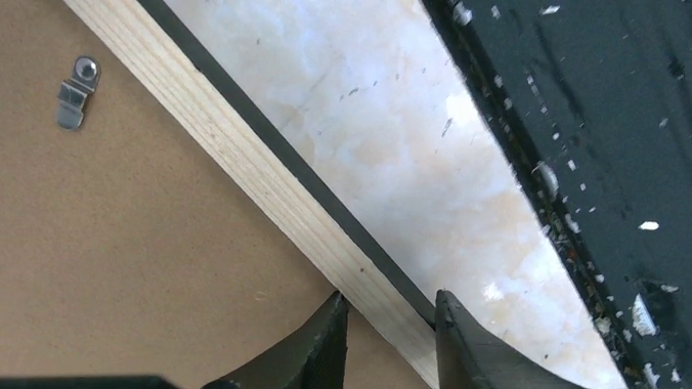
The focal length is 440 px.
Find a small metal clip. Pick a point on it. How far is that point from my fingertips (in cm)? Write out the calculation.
Where the fingertips would meet: at (392, 303), depth ≈ 14.9 cm
Small metal clip: at (79, 86), depth ≈ 13.7 cm
Forward = object depth - fingertip depth = 13.7 - 14.9 = -1.2 cm
Right of the fingertips ≈ -9.8 cm
Down from the fingertips ≈ -6.9 cm
Straight-line distance = √(forward² + right² + down²) = √((-1.2)² + (-9.8)² + (-6.9)²) = 12.0 cm
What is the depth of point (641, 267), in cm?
15.7
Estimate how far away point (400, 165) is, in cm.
14.8
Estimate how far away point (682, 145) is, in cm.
14.1
